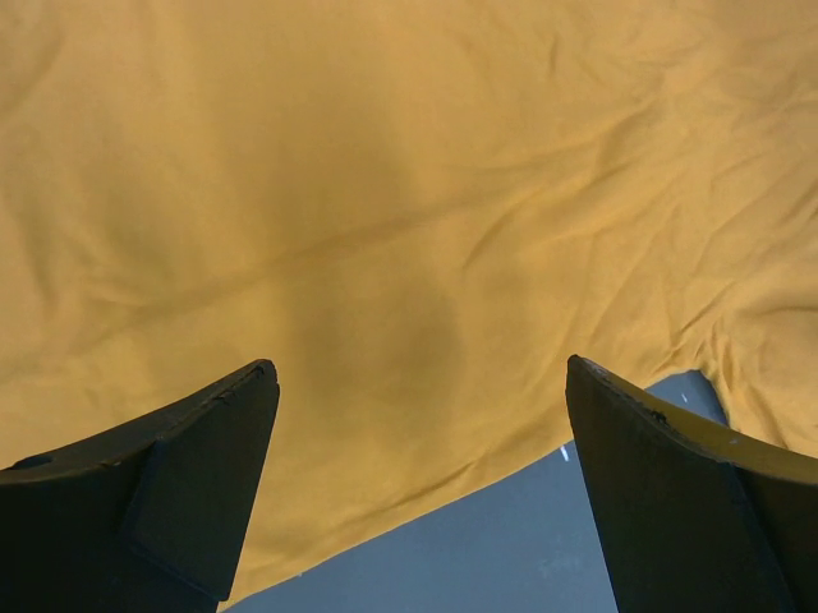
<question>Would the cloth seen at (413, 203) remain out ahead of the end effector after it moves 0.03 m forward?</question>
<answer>yep</answer>
